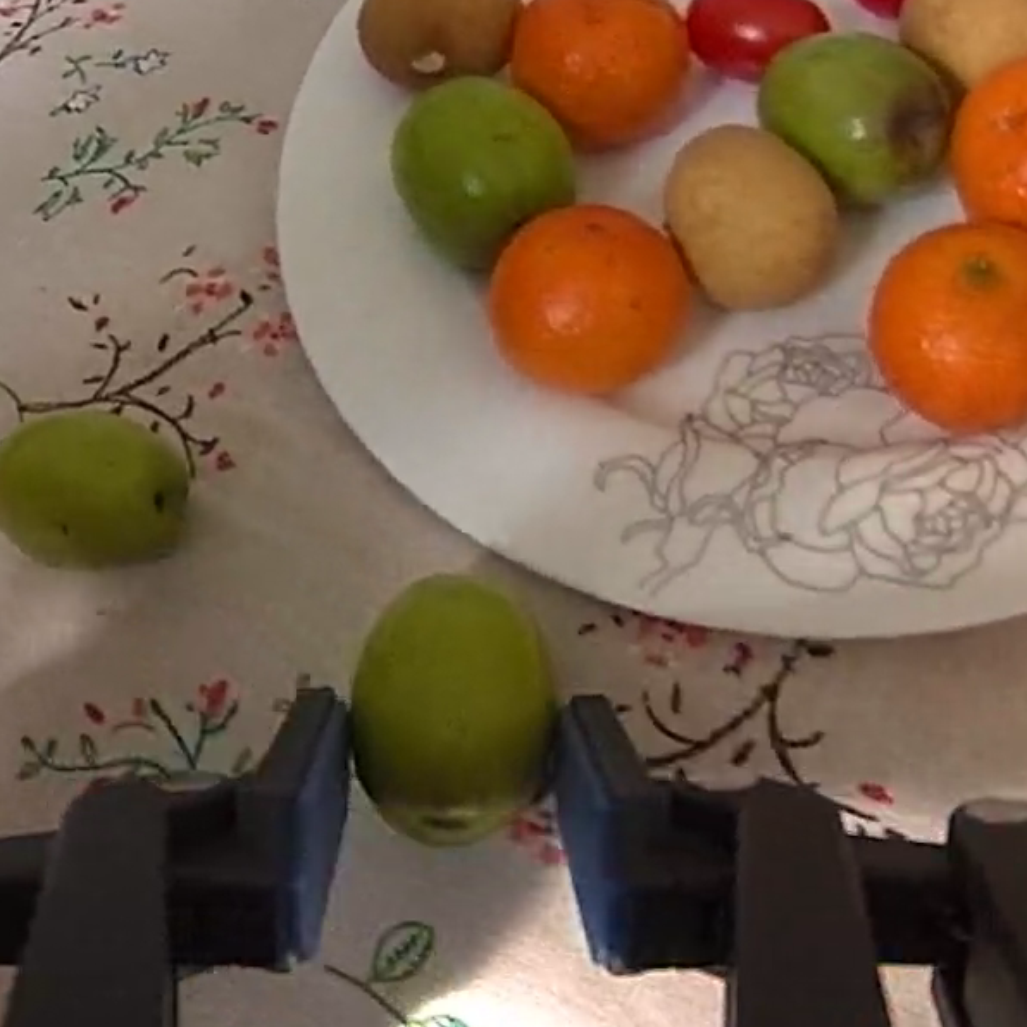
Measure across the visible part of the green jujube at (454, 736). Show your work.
Actual size: about 3.0 cm
Edges: (454, 574), (454, 845)
Size in the image = 845 - 574 = 271 px
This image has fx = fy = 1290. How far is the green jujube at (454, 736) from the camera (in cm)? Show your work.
Depth = focal length * actual size / size in the image = 1290 * 3.0 / 271 = 14.3 cm
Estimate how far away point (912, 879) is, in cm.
8.7
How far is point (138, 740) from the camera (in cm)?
19.3
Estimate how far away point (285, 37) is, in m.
0.292
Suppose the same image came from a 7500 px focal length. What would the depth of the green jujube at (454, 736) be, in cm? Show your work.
Depth = focal length * actual size / size in the image = 7500 * 3.0 / 271 = 83.0 cm
